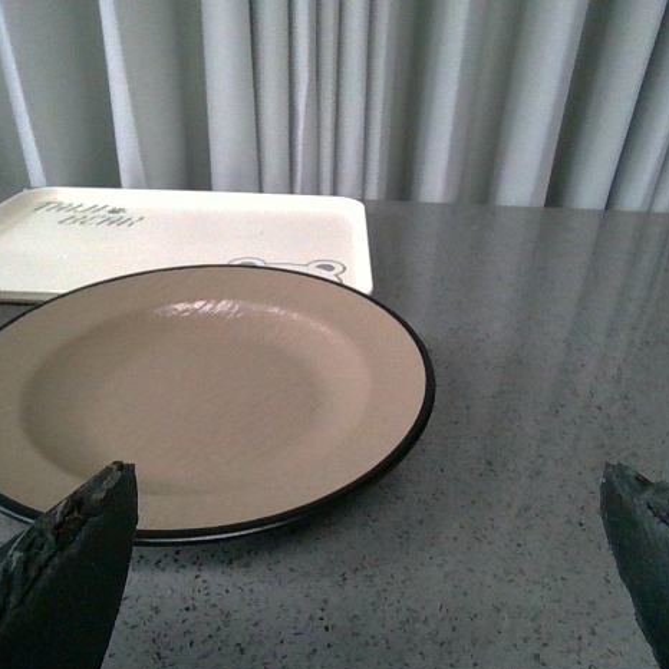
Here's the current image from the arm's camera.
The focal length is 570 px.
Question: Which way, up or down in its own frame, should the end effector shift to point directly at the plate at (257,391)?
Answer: Go down.

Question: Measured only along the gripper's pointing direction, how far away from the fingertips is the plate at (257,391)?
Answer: 17.4 centimetres or so.

